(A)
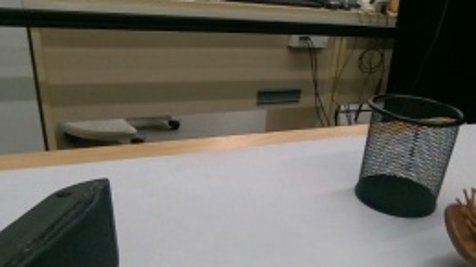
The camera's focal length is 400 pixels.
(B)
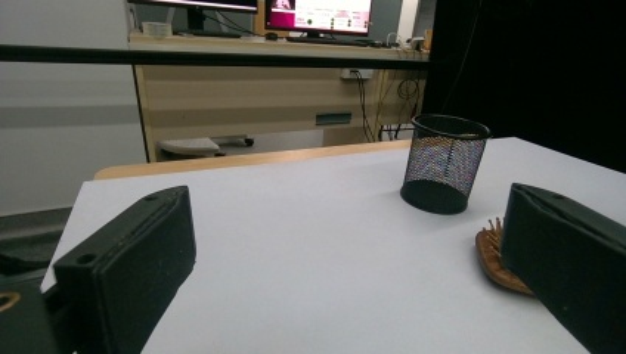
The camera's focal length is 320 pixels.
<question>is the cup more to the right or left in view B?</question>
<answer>right</answer>
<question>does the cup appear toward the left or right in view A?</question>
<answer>right</answer>
